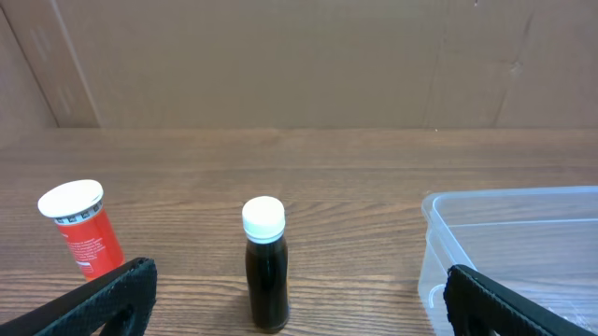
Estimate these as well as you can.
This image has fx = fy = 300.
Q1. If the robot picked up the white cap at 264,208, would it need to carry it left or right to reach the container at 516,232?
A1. right

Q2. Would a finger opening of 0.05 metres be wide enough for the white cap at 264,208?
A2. Yes.

